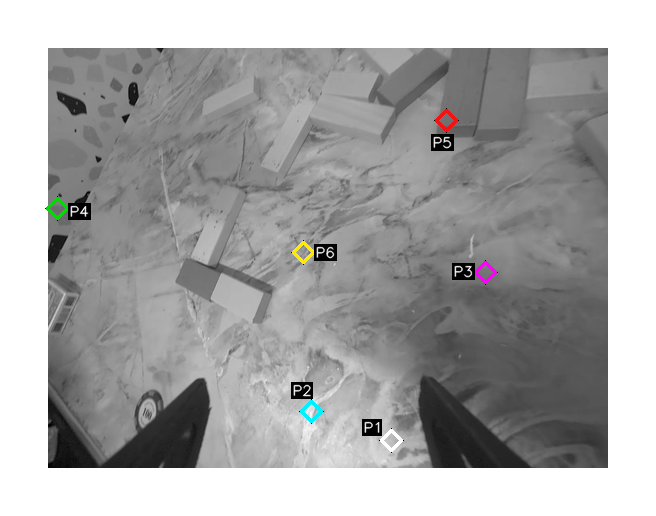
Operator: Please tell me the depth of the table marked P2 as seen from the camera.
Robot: 0.193 m
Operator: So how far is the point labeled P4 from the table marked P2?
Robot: 0.620 m
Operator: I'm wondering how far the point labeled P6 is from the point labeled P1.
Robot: 0.158 m
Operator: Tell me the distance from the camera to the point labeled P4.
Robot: 0.440 m
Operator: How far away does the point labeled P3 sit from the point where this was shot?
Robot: 0.180 m
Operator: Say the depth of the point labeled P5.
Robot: 0.207 m
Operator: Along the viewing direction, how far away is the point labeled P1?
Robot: 0.171 m
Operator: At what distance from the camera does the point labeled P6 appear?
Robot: 0.235 m
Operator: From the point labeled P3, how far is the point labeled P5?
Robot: 0.123 m
